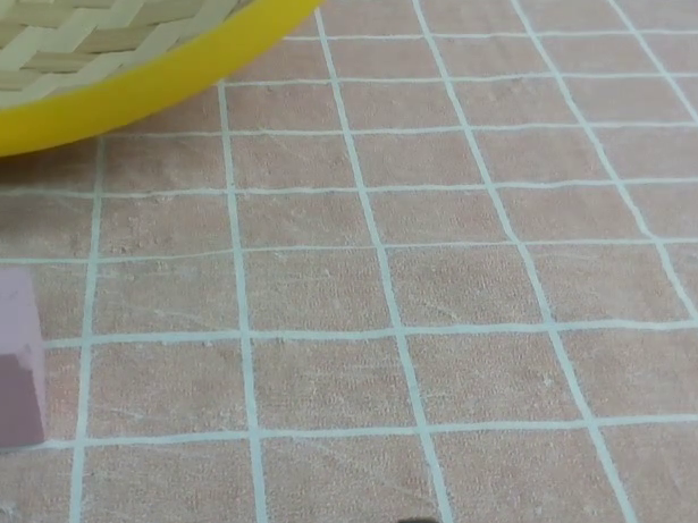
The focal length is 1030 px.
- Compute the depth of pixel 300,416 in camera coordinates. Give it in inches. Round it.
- ~11 in.
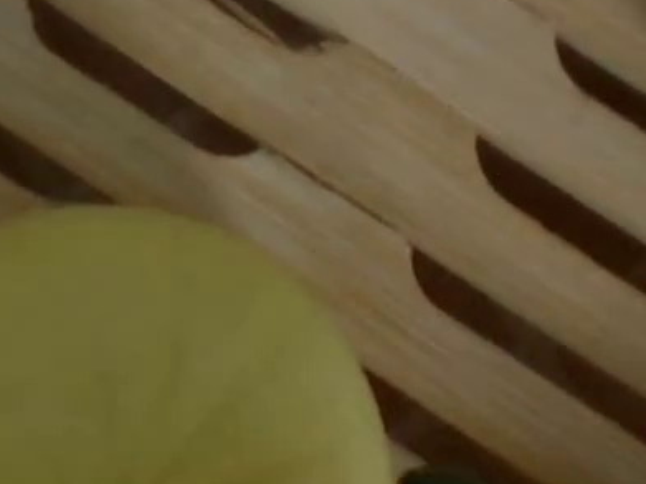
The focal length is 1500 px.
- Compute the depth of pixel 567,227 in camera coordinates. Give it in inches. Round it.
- ~6 in.
